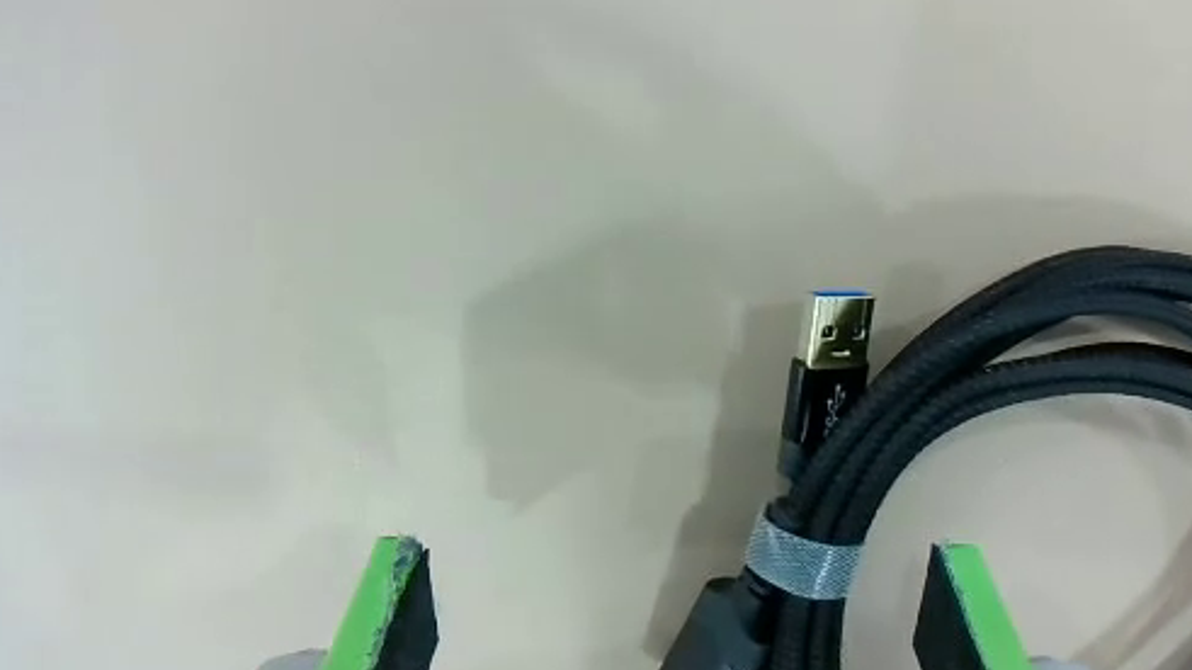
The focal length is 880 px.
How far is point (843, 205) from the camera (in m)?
0.15
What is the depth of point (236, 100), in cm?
15.5
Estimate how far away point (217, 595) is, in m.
0.19
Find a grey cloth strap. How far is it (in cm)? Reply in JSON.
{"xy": [807, 569], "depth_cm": 14.6}
